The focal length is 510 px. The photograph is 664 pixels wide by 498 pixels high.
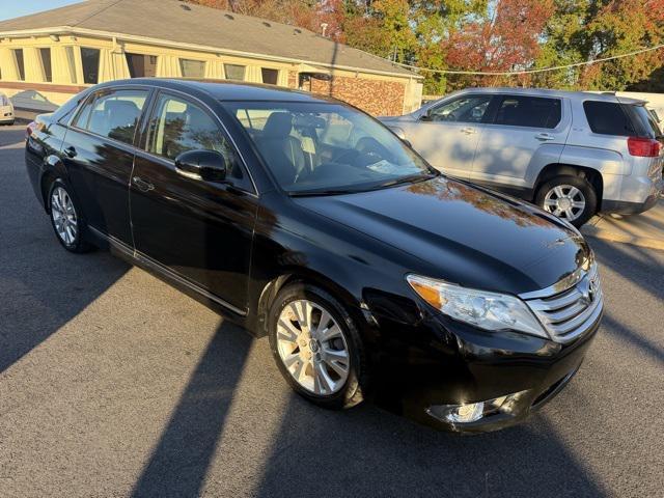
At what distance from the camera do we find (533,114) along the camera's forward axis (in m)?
7.33

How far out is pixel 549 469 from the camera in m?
2.55

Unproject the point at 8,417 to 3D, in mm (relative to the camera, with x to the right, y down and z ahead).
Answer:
(-1717, 896, 2688)

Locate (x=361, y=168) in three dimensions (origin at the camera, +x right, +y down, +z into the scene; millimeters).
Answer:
(212, -576, 3621)

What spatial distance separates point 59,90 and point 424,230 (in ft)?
66.4

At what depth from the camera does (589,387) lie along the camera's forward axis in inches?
129

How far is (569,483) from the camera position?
2.47 metres

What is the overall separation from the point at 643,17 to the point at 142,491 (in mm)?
40974

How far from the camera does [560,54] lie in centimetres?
3841

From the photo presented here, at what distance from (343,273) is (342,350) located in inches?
17.1

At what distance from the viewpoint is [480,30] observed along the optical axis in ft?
122

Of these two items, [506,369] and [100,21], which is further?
[100,21]

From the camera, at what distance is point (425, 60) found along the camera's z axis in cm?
3931

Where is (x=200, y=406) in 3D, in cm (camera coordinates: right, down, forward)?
(-75, 89, 287)

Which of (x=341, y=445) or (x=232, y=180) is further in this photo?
(x=232, y=180)

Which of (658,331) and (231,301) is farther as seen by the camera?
(658,331)

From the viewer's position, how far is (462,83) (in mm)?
38562

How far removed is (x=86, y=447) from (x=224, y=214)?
147 centimetres

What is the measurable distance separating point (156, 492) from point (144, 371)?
103cm

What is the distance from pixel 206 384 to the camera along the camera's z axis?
121 inches

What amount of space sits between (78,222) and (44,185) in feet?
2.74

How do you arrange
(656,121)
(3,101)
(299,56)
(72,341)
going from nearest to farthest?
(72,341) < (656,121) < (3,101) < (299,56)

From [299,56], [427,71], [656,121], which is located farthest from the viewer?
[427,71]
